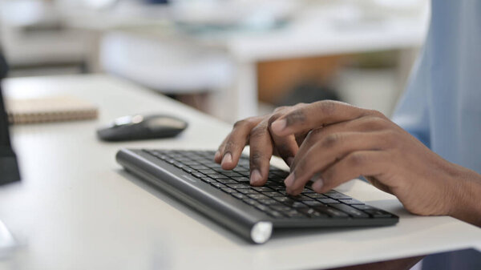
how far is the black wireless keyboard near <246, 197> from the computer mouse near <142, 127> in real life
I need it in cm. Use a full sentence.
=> The vector from the computer mouse near <142, 127> to the black wireless keyboard near <246, 197> has a length of 36 cm.
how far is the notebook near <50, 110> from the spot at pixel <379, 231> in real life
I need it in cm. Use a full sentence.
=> The vector from the spot at pixel <379, 231> to the notebook near <50, 110> has a length of 60 cm.
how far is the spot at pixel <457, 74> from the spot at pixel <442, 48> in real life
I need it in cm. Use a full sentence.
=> The vector from the spot at pixel <442, 48> to the spot at pixel <457, 74> has a length of 4 cm.
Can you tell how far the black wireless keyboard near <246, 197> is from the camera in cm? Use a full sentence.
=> From the viewpoint of this photo, the black wireless keyboard near <246, 197> is 83 cm away.
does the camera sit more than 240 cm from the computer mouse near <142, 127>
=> nope
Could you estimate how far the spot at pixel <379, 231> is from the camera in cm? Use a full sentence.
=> The image puts the spot at pixel <379, 231> at a depth of 82 cm.
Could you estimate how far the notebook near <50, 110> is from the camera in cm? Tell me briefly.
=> The depth of the notebook near <50, 110> is 128 cm.
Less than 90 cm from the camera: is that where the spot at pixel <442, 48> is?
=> nope
